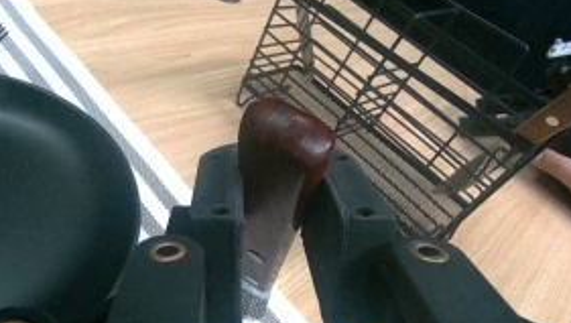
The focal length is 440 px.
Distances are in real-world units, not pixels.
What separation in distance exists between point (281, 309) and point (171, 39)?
0.968 feet

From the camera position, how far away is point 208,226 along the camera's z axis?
2.96 inches

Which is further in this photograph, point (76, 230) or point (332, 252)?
point (76, 230)

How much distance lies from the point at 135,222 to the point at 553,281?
0.36 m

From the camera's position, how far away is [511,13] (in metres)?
1.33

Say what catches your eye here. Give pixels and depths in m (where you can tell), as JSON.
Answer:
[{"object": "black wire basket", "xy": [391, 98]}, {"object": "utensil", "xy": [281, 163], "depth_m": 0.089}]

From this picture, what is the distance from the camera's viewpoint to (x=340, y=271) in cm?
8.0

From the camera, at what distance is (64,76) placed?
33.7cm

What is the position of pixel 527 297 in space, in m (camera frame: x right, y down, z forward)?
(0.192, 0.110, 0.376)

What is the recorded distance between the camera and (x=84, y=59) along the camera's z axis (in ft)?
1.18

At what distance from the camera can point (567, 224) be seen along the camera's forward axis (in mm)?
485

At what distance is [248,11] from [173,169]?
0.31 meters

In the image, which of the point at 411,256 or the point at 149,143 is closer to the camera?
the point at 411,256

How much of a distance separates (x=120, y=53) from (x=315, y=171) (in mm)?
353

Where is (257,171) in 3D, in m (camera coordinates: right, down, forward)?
(-0.006, 0.002, 0.093)

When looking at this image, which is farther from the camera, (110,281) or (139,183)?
(139,183)

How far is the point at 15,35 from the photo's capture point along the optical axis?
0.35 meters

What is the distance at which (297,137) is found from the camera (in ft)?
0.28
